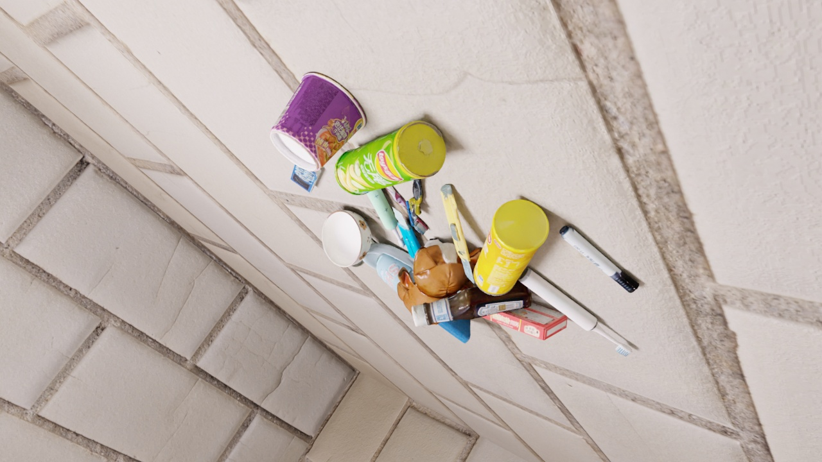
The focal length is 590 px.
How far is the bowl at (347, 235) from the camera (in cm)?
118.5
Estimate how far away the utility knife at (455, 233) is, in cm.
90.0
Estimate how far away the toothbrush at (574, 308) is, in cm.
93.3
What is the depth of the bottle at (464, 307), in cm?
97.1
